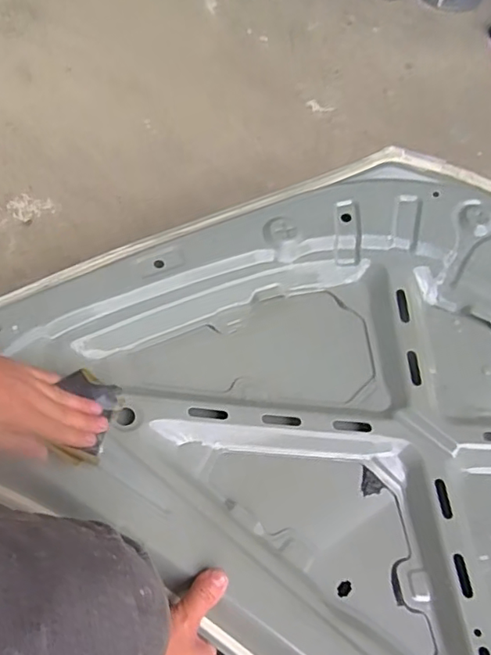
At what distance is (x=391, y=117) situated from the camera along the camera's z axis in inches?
48.37

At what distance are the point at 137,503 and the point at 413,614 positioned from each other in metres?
0.270

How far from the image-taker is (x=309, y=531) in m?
0.532

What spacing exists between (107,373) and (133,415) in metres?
0.055

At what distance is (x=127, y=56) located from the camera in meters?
1.183

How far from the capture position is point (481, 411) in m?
0.633

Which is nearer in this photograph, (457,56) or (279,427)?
(279,427)

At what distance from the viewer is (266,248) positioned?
0.660 metres

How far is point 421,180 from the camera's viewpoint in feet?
2.372

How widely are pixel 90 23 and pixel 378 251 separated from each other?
87.7 centimetres

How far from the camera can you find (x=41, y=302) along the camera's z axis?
1.829ft

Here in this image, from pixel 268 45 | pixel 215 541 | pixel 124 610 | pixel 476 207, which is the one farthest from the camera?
pixel 268 45

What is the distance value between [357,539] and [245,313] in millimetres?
263

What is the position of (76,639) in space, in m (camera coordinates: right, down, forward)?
(-0.080, 0.150, 0.243)

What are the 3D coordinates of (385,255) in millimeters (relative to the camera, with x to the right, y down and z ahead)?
(148, -73, 684)

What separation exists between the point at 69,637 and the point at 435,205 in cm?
62.0

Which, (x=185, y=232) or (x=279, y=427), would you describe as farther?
(x=185, y=232)

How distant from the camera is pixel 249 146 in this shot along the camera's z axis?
1.127 metres

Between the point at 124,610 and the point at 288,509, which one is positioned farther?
the point at 288,509

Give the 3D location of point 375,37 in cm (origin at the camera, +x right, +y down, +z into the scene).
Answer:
(25.9, -60.2, 138.3)

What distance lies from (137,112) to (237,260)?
60.4 centimetres

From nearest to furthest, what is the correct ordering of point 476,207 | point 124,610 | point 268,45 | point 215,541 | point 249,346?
point 124,610, point 215,541, point 249,346, point 476,207, point 268,45

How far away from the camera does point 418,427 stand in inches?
23.73
